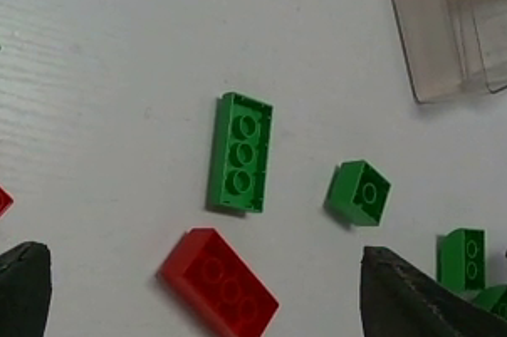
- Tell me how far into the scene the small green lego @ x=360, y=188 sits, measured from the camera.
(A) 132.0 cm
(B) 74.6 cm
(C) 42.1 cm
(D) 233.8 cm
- C
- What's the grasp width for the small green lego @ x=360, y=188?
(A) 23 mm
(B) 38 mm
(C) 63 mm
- B
